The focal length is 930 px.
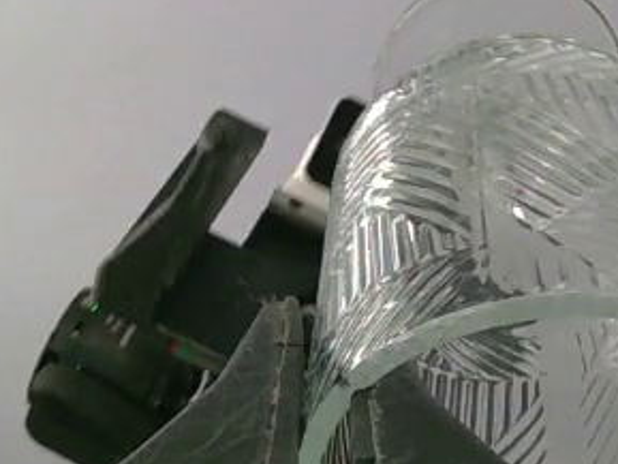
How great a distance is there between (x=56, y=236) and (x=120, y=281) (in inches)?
18.18

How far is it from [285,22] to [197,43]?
6.9cm

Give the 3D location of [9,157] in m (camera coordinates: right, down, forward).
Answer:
(-0.229, -0.057, 0.718)

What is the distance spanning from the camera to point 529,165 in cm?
12.4

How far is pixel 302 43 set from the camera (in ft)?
2.325

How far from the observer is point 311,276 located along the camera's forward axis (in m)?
0.348

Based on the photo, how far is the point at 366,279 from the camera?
0.117m

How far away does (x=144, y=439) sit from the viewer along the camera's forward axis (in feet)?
1.259

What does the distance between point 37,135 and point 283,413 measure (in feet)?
2.143

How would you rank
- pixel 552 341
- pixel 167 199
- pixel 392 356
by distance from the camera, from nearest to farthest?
pixel 392 356, pixel 552 341, pixel 167 199

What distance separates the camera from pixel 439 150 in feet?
0.425

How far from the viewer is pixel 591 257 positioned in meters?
0.108

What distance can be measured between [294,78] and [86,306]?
1.213 feet

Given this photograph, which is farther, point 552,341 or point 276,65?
point 276,65

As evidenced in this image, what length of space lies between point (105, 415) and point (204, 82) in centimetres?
38.2

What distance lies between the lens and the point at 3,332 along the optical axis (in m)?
0.743

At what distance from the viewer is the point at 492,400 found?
5.68 inches

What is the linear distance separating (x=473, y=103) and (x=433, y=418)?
2.17 inches

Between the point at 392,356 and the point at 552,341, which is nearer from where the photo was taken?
the point at 392,356

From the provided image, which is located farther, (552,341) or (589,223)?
(552,341)

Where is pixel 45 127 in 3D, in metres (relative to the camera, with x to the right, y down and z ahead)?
(-0.200, -0.080, 0.715)

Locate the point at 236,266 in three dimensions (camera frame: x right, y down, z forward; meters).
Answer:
(-0.025, 0.012, 0.325)

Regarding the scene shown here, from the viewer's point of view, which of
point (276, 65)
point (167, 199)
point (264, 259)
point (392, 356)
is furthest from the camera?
point (276, 65)
